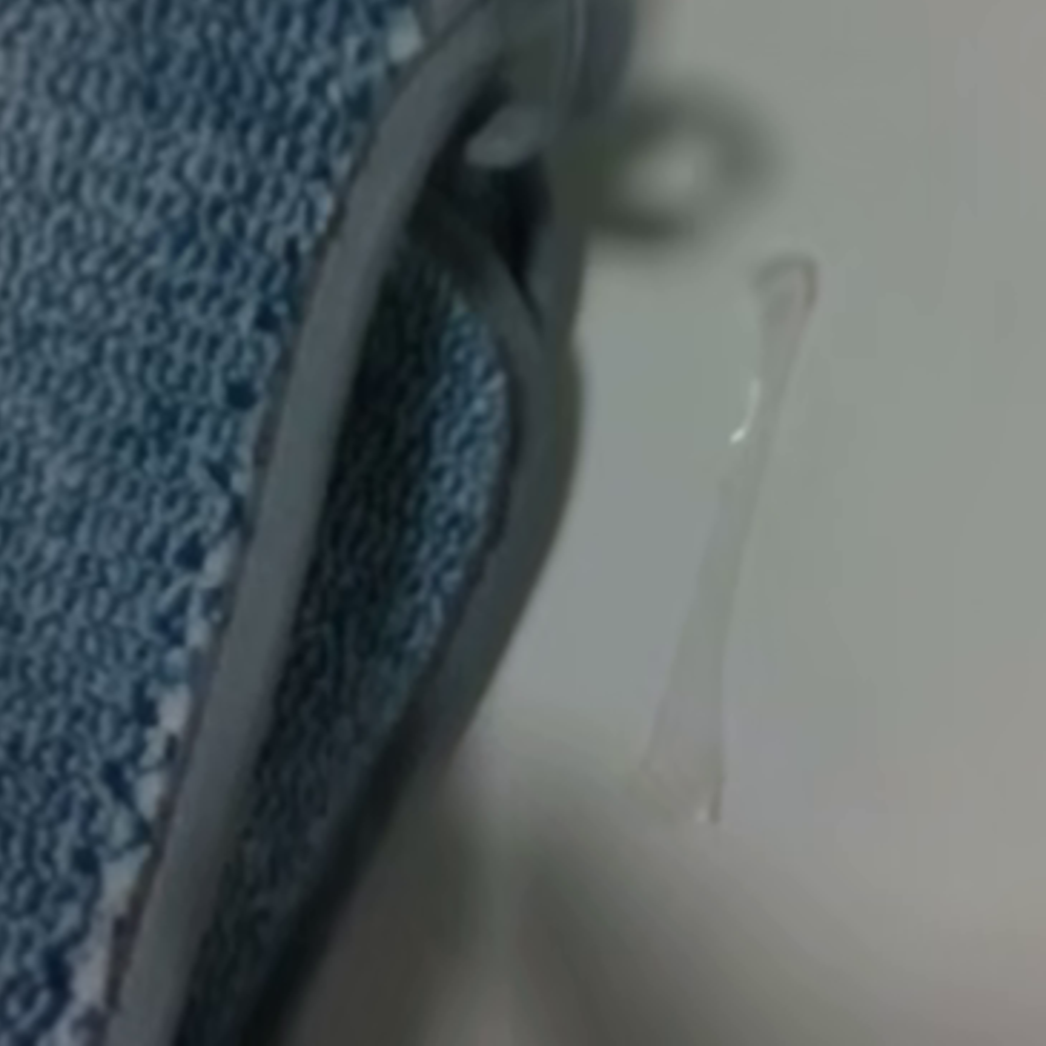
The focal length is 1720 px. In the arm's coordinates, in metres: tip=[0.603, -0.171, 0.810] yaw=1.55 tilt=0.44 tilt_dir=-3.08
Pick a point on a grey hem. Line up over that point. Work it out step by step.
Grey hem: pixel (362, 245)
Where the gripper would land: (567, 669)
Error right in the picture ≈ -0.020 m
Error up in the picture ≈ 0.047 m
Picture right, in the arm's axes = (cos(yaw), sin(yaw)) = (cos(1.55), sin(1.55)) = (0.021, 1.000)
Picture up, in the arm's axes = (-sin(yaw), cos(yaw)) = (-1.000, 0.021)
Move = error right × picture right + error up × picture up = -0.020 × (0.021, 1.000) + 0.047 × (-1.000, 0.021) = (-0.047, -0.019) m
New position = tip + move = (0.603, -0.171) + (-0.047, -0.019) = (0.556, -0.190) m
Length of the move = √((-0.047)² + (-0.019)²) = 0.051 m
Lined up before the move (within 0.02 m)? 0.051 ≥ 0.02, so no
